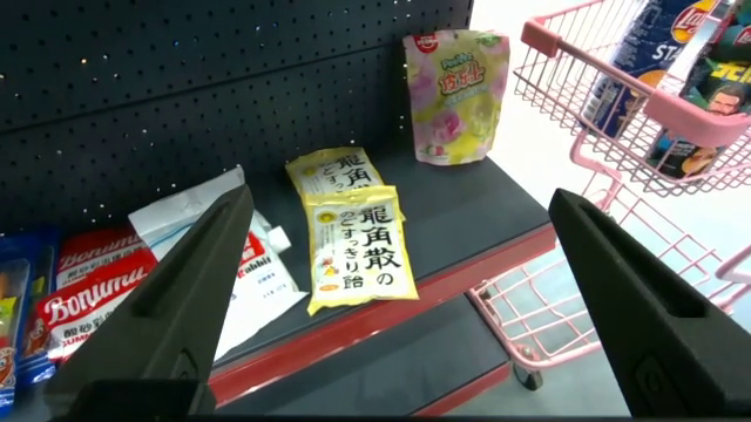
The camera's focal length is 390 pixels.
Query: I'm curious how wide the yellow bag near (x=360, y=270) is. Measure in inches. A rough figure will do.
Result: 5 inches.
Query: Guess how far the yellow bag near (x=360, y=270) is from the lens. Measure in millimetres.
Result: 472 millimetres.
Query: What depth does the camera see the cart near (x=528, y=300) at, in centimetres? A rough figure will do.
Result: 104 centimetres.
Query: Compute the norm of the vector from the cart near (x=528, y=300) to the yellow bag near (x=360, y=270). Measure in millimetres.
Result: 738 millimetres.
